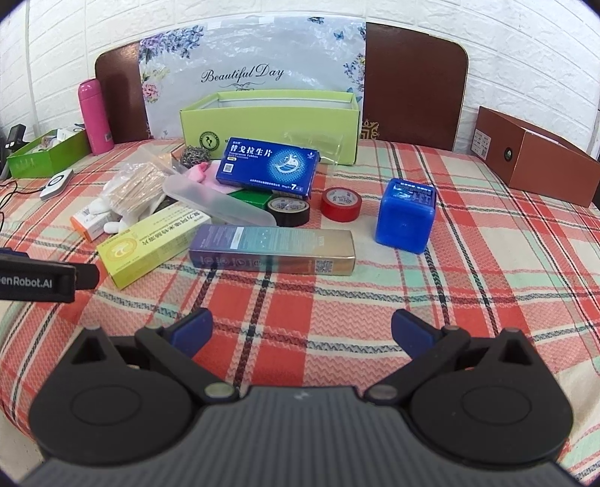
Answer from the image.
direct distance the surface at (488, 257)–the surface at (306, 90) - 17 in
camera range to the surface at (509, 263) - 10 in
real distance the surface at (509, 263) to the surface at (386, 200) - 7 in
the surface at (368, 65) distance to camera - 17 in
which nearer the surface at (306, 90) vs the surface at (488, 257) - the surface at (488, 257)
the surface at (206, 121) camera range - 15 in
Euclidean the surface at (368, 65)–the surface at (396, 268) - 16 in
